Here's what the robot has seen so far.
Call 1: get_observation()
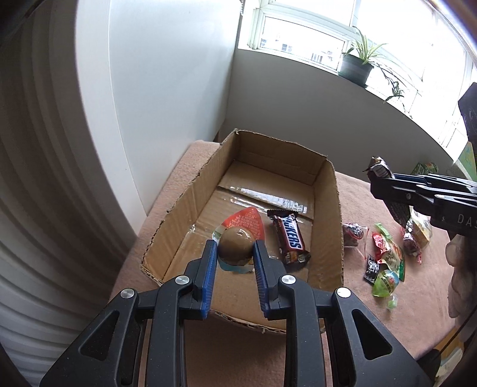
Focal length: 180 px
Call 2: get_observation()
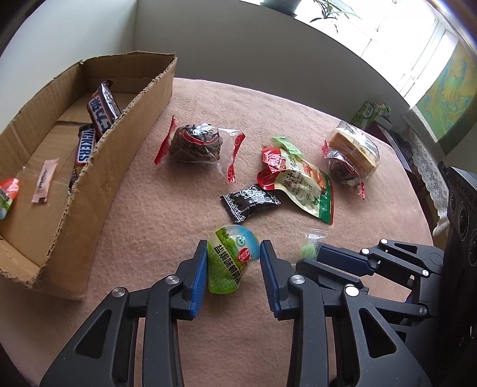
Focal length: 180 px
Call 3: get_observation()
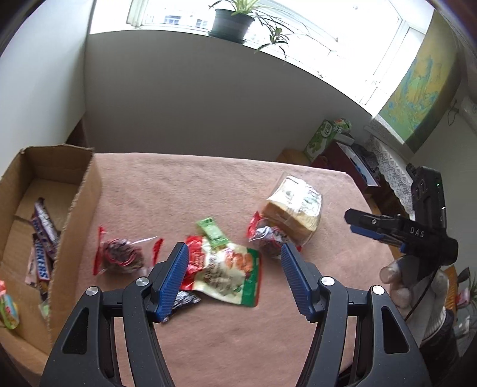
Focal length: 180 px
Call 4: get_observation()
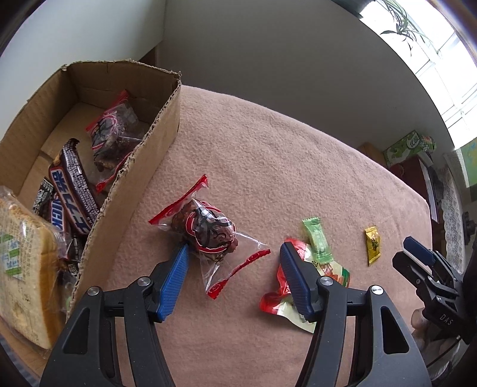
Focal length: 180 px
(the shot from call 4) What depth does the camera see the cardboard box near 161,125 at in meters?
0.097

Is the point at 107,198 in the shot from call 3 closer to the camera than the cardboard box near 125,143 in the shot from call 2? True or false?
false

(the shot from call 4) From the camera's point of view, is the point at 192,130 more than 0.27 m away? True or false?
false

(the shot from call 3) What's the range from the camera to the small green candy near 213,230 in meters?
0.221

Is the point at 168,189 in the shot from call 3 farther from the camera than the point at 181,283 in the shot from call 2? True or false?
true

